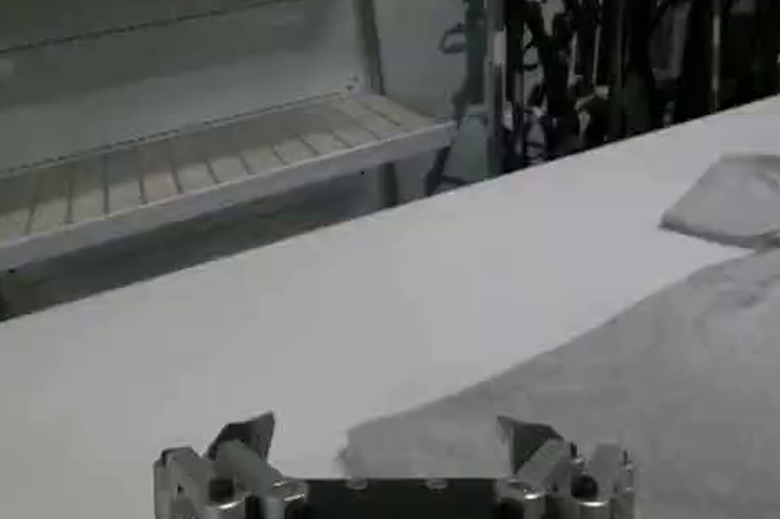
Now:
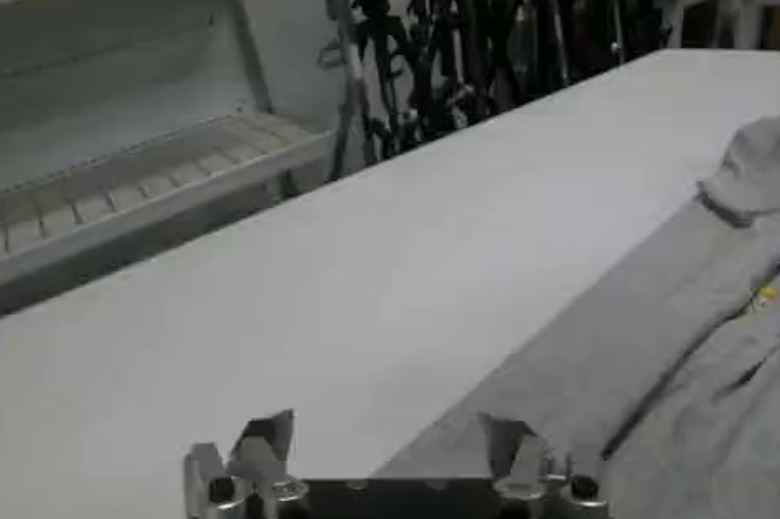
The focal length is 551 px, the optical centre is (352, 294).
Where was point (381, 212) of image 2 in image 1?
[535, 228]
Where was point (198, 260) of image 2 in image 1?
[318, 256]
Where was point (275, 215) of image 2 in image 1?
[405, 214]
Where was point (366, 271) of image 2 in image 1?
[526, 302]
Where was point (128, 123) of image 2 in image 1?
[237, 91]
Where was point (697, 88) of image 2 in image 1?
out of view
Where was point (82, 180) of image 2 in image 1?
[184, 145]
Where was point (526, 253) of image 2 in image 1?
[739, 310]
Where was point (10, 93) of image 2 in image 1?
[126, 48]
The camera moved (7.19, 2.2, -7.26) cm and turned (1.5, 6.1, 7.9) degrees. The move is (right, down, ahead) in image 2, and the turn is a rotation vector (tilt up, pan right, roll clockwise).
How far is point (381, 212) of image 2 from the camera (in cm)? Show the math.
Same point in image 1: (535, 228)
Lens distortion: small
Corrected for the turn = (535, 228) rotated by (-1.5, -6.1, -7.9) degrees = (462, 224)
Parallax in x = 462 - 381 = 81 px
Pixels from centre = 462 - 352 = 110 px
Depth = (focal length · move right - pixels from centre · move ahead) / parallax = (551 · 7.19 - 110 · (-7.26)) / 81 = (3961.69 - (-798.6)) / 81 = 4760.29 / 81 = 58.8 cm
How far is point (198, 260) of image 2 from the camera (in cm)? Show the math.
Same point in image 1: (318, 256)
Lens distortion: small
Corrected for the turn = (318, 256) rotated by (-1.5, -6.1, -7.9) degrees = (255, 279)
Parallax in x = 255 - 198 = 57 px
Pixels from centre = 255 - 352 = -97 px
Depth = (focal length · move right - pixels from centre · move ahead) / parallax = (551 · 7.19 - (-97) · (-7.26)) / 57 = (3961.69 - 704.22) / 57 = 3257.47 / 57 = 57.1 cm
